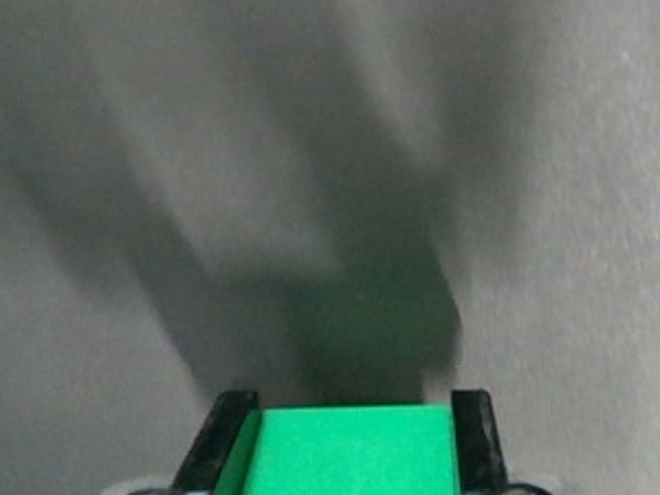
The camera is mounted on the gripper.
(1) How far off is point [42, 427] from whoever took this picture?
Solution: Approx. 186 millimetres.
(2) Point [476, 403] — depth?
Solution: Approx. 156 millimetres.
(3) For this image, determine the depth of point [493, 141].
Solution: Approx. 143 millimetres.
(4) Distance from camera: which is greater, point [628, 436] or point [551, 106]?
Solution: Point [628, 436].
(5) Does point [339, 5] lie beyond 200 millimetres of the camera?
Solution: Nope.
